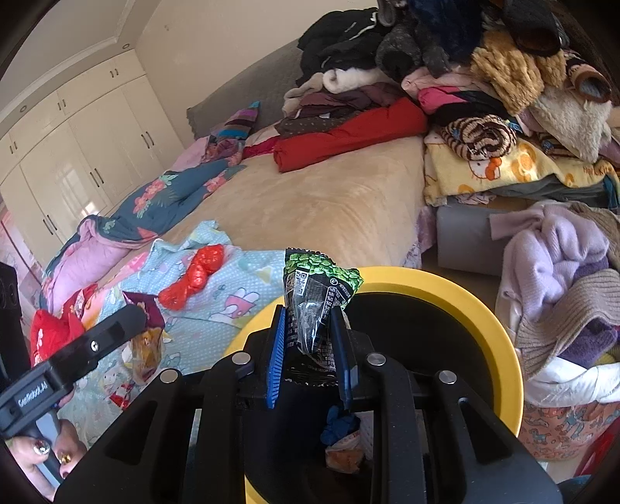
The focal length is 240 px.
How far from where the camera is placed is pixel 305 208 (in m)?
0.484

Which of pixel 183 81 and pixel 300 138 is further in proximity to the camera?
pixel 183 81

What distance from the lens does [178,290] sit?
36.3 cm

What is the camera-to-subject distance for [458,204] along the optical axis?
582mm

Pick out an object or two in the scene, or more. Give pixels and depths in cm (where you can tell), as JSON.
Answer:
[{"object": "orange wrapper", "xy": [345, 458]}, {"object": "black-and-green wrapper", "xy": [314, 299], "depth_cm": 12.3}, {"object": "blue scrap", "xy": [339, 423], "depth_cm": 31.5}]

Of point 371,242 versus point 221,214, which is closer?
point 371,242

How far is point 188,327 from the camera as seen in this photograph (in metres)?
0.328

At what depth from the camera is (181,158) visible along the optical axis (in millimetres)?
1330

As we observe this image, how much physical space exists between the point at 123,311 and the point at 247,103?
1.809 meters

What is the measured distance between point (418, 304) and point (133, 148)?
3.236m

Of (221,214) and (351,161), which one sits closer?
(351,161)

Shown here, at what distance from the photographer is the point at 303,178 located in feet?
2.108

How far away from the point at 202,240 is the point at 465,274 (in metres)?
0.777

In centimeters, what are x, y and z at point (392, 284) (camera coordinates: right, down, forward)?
(8.4, 3.0, 22.7)

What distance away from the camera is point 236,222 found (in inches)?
23.62

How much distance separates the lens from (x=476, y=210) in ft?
1.770

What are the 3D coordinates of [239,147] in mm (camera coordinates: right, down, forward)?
(-414, -641, 1282)

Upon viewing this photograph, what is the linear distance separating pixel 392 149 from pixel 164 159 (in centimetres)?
297.7
